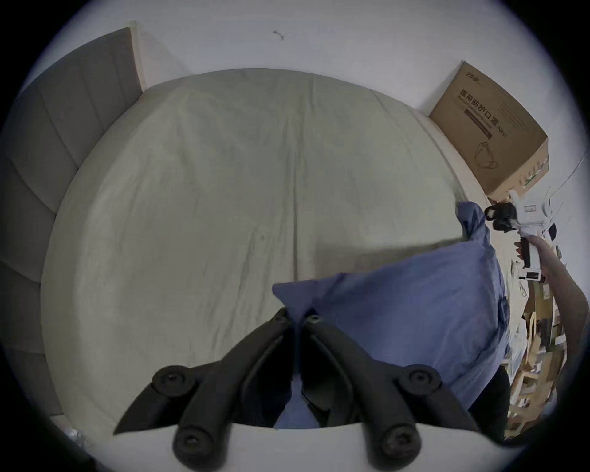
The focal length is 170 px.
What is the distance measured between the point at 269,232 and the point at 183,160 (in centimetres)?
18.7

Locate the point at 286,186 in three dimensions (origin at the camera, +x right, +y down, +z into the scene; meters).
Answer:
(-0.012, -0.068, 0.229)

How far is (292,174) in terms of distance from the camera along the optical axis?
0.24m

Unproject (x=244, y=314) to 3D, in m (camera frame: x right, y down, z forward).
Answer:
(-0.050, 0.077, 0.158)

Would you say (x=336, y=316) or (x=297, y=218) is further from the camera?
(x=297, y=218)

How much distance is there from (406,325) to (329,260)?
0.14 metres

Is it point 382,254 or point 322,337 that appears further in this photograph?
point 382,254

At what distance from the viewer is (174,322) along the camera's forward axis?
139 mm

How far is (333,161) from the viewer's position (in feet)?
0.88

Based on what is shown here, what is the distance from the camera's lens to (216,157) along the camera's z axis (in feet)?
0.77

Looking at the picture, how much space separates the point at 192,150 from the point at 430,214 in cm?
44.1

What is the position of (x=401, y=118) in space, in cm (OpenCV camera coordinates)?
(38.8, -43.2, 46.6)

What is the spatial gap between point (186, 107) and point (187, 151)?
0.21 meters

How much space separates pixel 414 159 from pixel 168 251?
521mm

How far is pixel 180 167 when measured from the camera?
21.6cm

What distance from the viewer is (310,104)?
13.93 inches

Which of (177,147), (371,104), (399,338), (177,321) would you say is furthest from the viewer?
(371,104)

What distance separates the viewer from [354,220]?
0.23 m

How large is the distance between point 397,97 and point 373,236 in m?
0.94

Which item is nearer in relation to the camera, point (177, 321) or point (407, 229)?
point (177, 321)

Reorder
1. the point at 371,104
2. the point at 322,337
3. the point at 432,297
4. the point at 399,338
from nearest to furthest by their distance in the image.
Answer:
the point at 322,337 → the point at 399,338 → the point at 432,297 → the point at 371,104

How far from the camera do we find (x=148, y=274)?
0.496 ft

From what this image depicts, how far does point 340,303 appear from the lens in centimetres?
17.5
